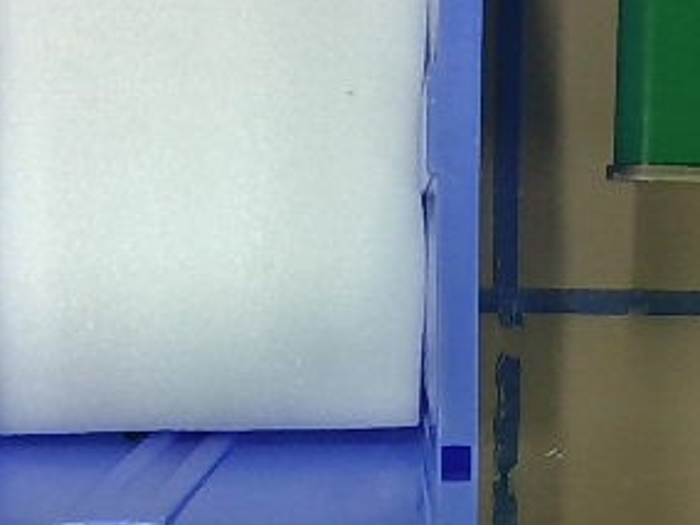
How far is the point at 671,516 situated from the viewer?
0.442 m

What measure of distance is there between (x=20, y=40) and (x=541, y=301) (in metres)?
0.214

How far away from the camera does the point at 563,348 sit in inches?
17.47

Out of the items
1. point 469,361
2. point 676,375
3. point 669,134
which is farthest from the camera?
point 676,375

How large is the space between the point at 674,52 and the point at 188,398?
212mm

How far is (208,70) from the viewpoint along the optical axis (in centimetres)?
42.3

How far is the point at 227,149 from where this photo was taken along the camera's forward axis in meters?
0.423

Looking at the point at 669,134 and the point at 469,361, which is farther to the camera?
the point at 669,134

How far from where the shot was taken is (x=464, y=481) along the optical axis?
317 millimetres

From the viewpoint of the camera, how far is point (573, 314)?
443 mm

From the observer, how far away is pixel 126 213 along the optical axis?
0.425 meters

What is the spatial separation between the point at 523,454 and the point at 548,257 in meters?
0.079

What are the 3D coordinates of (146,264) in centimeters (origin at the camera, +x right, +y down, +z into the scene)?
(-7.3, 0.1, 42.5)

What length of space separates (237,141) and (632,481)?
20.2 centimetres

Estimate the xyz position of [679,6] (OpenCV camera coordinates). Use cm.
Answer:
(11.1, -8.7, 37.9)

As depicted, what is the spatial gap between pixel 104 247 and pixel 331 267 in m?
0.082

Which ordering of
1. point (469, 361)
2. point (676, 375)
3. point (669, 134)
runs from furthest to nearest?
point (676, 375) → point (669, 134) → point (469, 361)

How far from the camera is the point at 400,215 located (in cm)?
42.0

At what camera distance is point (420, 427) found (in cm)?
42.3

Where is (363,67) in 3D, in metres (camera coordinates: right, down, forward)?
(0.005, -0.071, 0.420)

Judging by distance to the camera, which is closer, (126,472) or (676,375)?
(126,472)

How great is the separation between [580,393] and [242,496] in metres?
0.154

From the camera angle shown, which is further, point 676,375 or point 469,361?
point 676,375
